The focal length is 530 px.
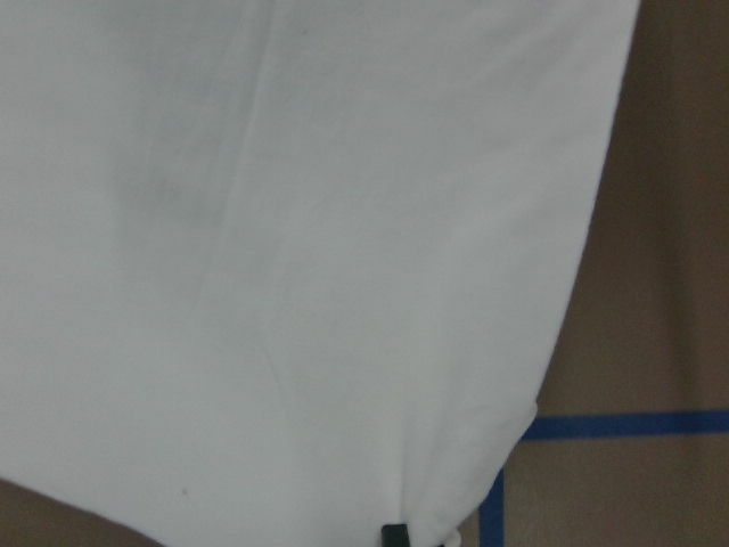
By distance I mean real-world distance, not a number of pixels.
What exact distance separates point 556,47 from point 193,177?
14.8 centimetres

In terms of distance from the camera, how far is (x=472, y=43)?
0.656 feet

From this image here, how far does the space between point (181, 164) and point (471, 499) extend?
16.2cm

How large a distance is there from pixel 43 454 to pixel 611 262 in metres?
0.239

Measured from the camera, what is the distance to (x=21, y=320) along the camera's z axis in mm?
210

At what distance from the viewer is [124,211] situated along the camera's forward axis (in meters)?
0.206

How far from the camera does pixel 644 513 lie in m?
0.212

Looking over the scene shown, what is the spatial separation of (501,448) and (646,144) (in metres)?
0.127

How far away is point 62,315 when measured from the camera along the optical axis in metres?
0.210

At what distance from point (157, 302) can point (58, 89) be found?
0.091 metres

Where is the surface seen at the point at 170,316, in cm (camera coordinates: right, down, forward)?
(-7.8, 1.8, 20.9)

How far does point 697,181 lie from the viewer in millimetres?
203

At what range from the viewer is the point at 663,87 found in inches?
7.88

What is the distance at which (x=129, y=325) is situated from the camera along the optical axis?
0.687ft

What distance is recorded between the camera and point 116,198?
206mm

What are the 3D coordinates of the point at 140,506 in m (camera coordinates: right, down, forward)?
(-0.091, 0.095, 0.212)

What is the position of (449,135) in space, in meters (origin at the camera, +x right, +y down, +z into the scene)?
(0.032, -0.052, 0.202)

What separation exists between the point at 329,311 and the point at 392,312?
0.080 feet
